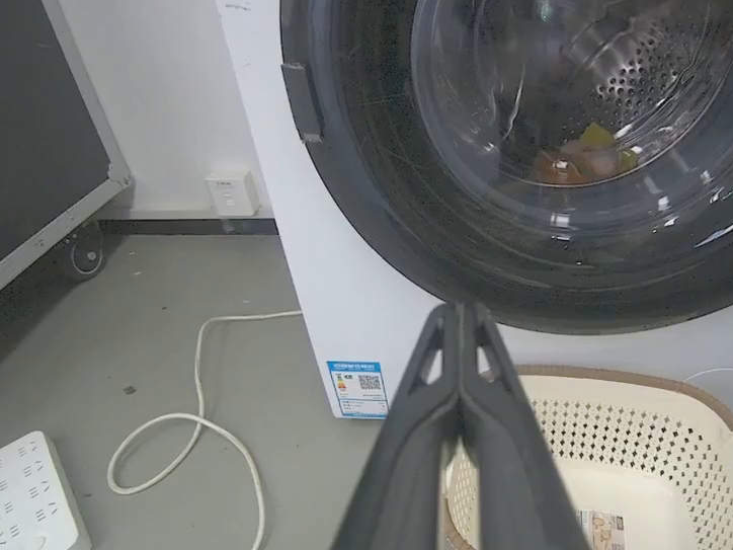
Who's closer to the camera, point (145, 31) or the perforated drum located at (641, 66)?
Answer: Of point (145, 31) and the perforated drum located at (641, 66), the shallower in depth is the perforated drum located at (641, 66).
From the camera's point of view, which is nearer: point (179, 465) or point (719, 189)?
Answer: Measured from the camera, the closer of point (179, 465) and point (719, 189) is point (719, 189).
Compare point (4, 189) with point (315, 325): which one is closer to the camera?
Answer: Between point (4, 189) and point (315, 325), the one closer to the camera is point (315, 325).
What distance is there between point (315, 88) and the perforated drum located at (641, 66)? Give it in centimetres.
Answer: In the real scene, point (315, 88) and the perforated drum located at (641, 66) are separated by 27.7 cm, point to point.
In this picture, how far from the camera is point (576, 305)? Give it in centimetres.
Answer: Looking through the camera, point (576, 305) is about 45.9 cm away.
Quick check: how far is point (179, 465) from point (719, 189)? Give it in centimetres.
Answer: distance from point (179, 465) to point (719, 189) is roughly 75.3 cm
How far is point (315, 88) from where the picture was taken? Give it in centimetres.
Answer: From where the picture was taken, point (315, 88) is about 41.4 cm away.
